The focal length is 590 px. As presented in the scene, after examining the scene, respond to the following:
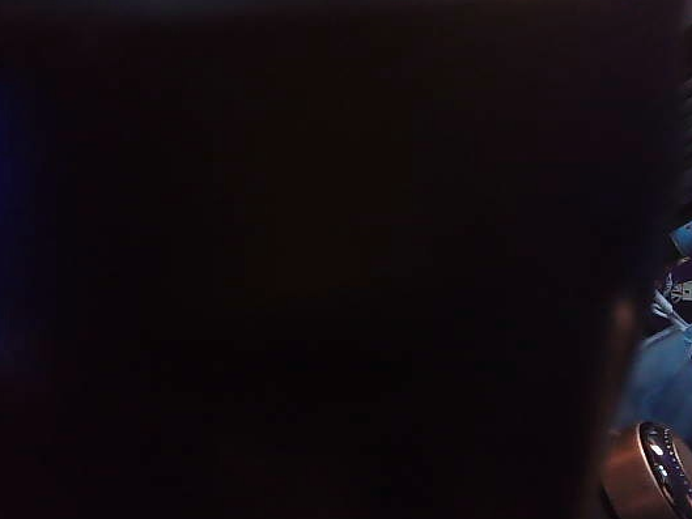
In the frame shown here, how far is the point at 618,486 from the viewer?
299mm

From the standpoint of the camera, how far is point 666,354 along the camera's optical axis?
382mm

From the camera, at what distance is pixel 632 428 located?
1.029 feet

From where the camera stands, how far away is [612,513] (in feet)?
0.98

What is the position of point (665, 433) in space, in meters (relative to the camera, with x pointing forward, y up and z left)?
(0.310, -0.091, -0.166)

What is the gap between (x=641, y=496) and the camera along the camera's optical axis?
0.957ft

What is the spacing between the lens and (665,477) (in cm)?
29.1

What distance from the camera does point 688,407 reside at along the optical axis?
0.36 meters

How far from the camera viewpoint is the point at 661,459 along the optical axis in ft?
0.97

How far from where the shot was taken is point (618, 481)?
0.30 meters
